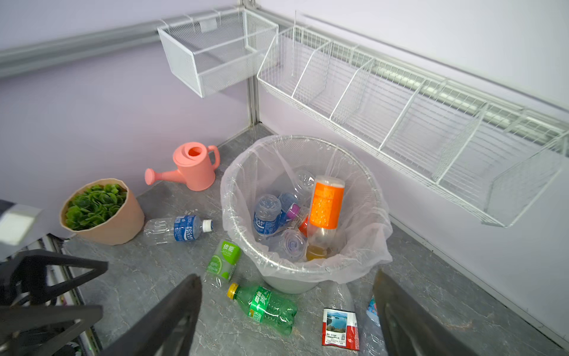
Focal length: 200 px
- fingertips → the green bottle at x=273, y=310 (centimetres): 41.0
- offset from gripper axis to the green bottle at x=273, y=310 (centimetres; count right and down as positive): (-2.9, 35.6)
